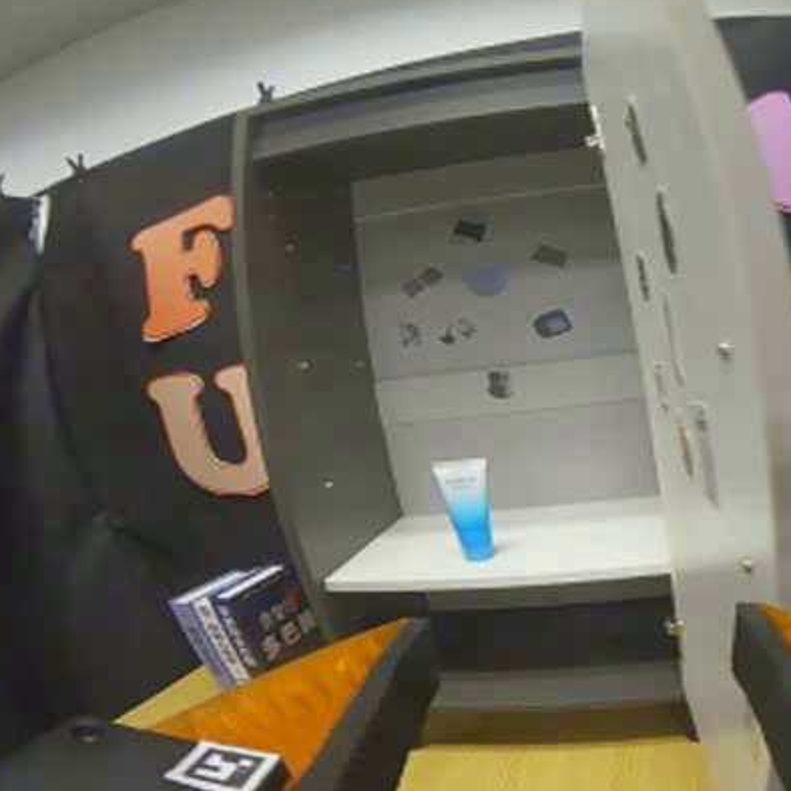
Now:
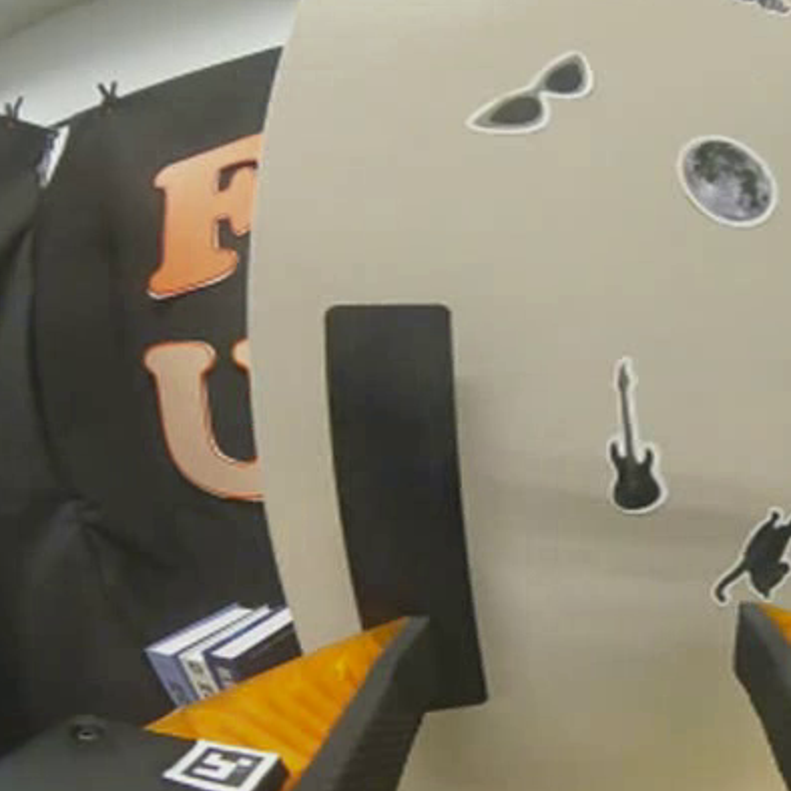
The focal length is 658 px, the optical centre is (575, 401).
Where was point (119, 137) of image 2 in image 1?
[94, 206]
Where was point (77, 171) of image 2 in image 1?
[64, 236]
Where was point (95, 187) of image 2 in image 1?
[82, 250]
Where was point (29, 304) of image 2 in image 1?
[45, 354]
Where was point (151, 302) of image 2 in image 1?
[145, 344]
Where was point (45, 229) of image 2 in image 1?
[47, 289]
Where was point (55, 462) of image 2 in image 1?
[82, 481]
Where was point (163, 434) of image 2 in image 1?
[170, 449]
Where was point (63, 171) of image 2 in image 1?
[52, 237]
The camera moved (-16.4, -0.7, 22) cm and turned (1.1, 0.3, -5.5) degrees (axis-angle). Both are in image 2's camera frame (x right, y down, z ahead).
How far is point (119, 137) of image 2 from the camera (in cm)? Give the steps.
Match in image 1: (94, 206)
Lens distortion: too large to triangulate
Estimated depth ~ 87.9 cm
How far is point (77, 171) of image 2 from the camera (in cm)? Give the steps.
Match in image 1: (64, 236)
Lens distortion: too large to triangulate
Estimated depth ~ 89.0 cm
